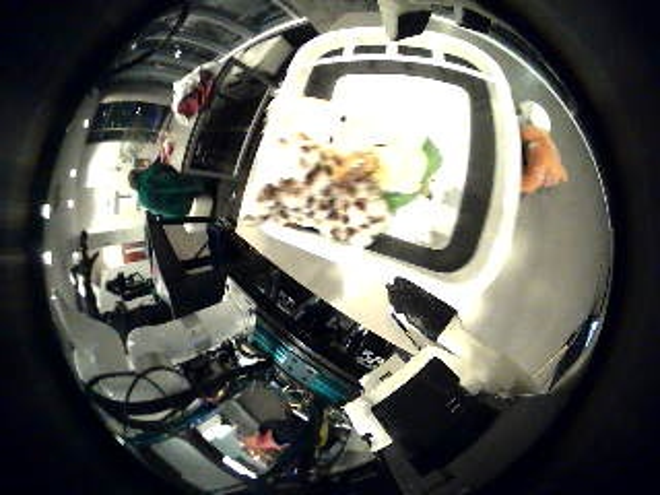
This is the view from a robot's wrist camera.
In terms of distance to the camera, between pixel (240, 267) and pixel (448, 161) the larger belongs to pixel (240, 267).
Pixel (343, 364) has a depth from the camera of 293mm.
Behind pixel (376, 124), at a greater camera distance, sits pixel (366, 324), by 169mm.
